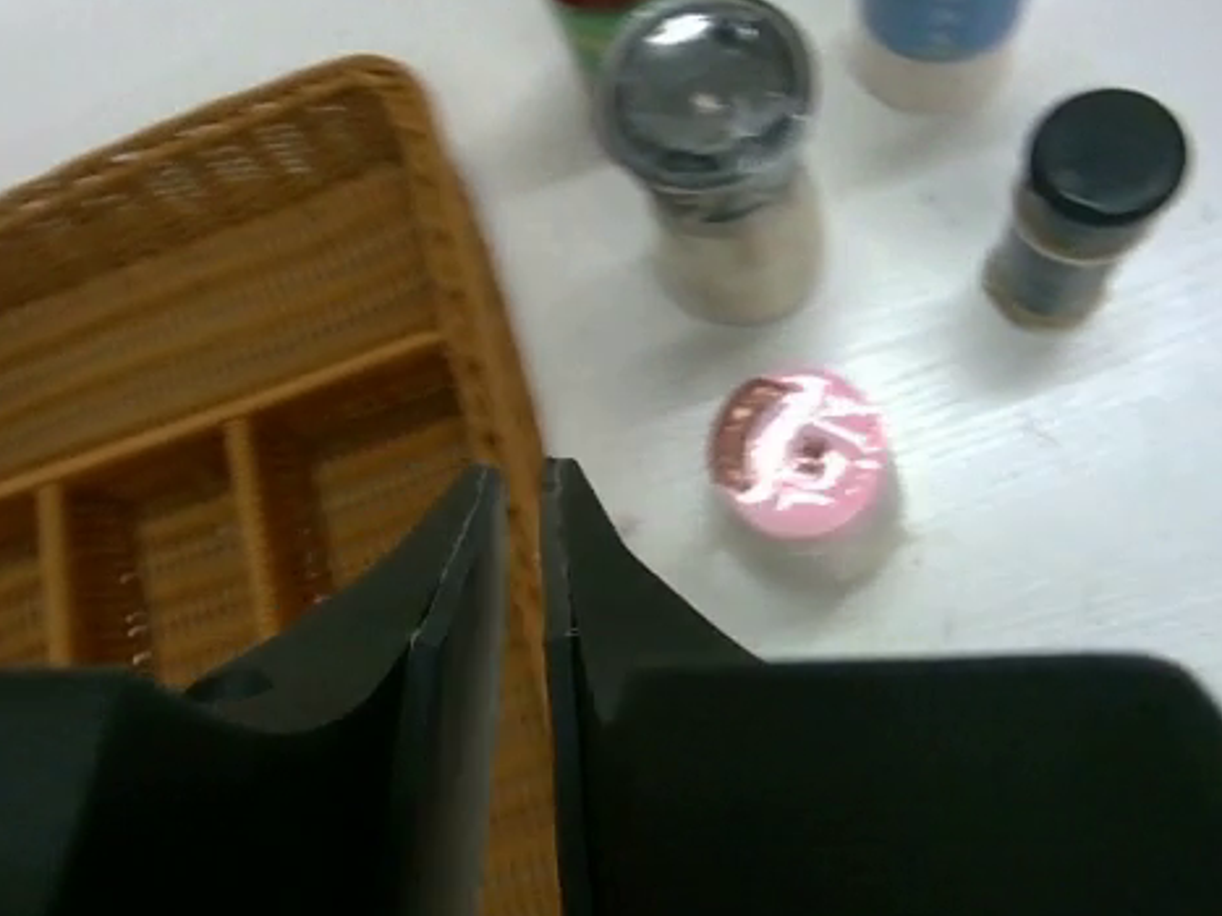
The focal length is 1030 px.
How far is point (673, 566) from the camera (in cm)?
38.0
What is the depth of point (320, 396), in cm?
38.1
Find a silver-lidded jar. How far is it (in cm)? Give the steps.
Pixel: (705, 79)
Endpoints: (621, 162), (799, 153)
Span in pixels = √((799 - 621)² + (162 - 153)²) = 178 px
True span ≈ 4.8 cm
Distance = focal length · true span / span in pixels = 1030 · 4.8 / 178 = 27.8 cm
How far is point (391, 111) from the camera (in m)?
0.392
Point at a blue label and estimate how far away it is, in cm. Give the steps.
Pixel: (927, 17)
Endpoints: (863, 1), (1018, 6)
Span in pixels = √((1018 - 863)² + (6 - 1)²) = 155 px
True span ≈ 5.0 cm
Distance = focal length · true span / span in pixels = 1030 · 5.0 / 155 = 33.2 cm
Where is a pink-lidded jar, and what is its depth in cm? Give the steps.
Pixel: (799, 446)
Endpoints: (707, 464), (890, 464)
Span in pixels = 890 - 707 = 183 px
True span ≈ 4.8 cm
Distance = focal length · true span / span in pixels = 1030 · 4.8 / 183 = 27.0 cm
